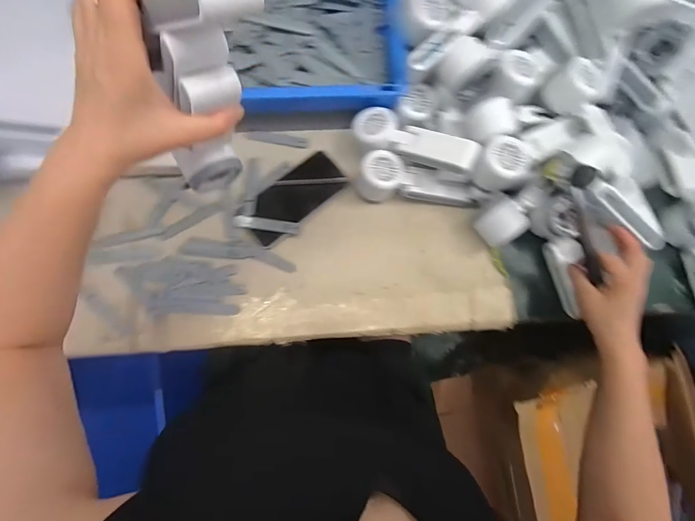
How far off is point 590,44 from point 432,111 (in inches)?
8.25

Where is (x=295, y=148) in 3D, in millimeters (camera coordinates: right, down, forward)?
(-78, -169, 524)

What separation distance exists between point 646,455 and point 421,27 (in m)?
0.565

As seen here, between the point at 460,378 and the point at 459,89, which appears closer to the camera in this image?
the point at 459,89

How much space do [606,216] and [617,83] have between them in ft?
0.644

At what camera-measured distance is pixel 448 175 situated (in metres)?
0.479

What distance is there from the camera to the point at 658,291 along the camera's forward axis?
53.5cm

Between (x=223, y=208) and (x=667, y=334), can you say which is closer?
(x=223, y=208)

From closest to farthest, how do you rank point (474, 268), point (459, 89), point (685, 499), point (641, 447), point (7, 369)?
point (7, 369)
point (641, 447)
point (459, 89)
point (474, 268)
point (685, 499)

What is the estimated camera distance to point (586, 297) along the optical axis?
0.427 meters

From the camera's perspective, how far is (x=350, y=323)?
18.75 inches

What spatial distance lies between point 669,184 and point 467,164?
29.1cm

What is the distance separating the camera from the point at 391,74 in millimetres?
482

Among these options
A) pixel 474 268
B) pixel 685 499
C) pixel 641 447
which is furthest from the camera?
pixel 685 499

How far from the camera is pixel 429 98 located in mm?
493

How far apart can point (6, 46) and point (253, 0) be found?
1.781 ft

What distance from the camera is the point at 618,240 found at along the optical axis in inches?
17.20

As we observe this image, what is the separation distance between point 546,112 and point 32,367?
62.2 centimetres

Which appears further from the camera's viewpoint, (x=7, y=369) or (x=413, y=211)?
(x=413, y=211)

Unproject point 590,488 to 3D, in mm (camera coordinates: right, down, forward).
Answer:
(263, 247, 379)

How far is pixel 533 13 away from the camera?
0.438 m

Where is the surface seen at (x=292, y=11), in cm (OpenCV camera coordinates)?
(-7.5, -33.8, 47.4)

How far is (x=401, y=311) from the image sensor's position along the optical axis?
0.481 meters
